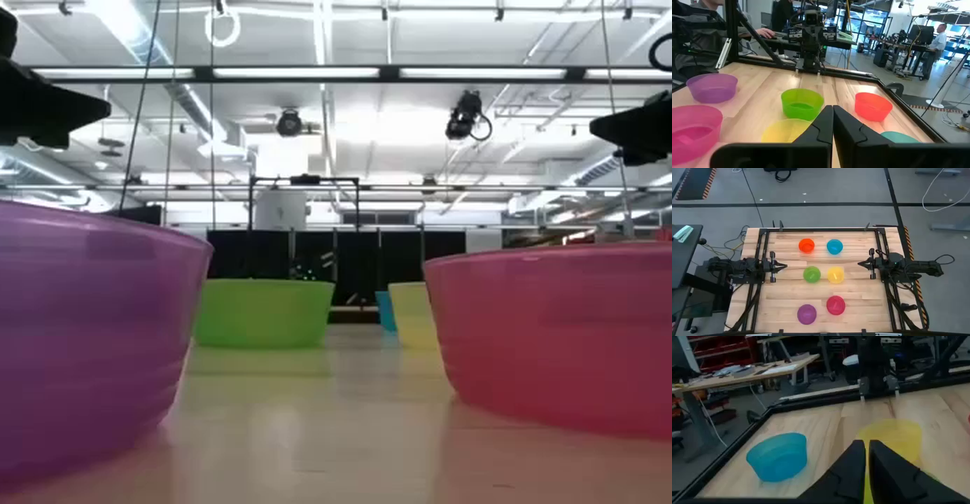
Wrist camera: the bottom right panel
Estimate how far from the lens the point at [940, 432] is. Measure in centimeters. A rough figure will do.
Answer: It's about 47 cm away.
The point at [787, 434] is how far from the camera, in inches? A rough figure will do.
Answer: That's 20 in.
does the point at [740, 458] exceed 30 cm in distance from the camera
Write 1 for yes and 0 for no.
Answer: 1
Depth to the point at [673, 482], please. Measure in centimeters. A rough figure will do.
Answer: The depth is 235 cm.
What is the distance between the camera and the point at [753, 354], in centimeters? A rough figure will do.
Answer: The depth is 424 cm.
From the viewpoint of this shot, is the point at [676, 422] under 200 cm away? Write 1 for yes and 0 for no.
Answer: 0
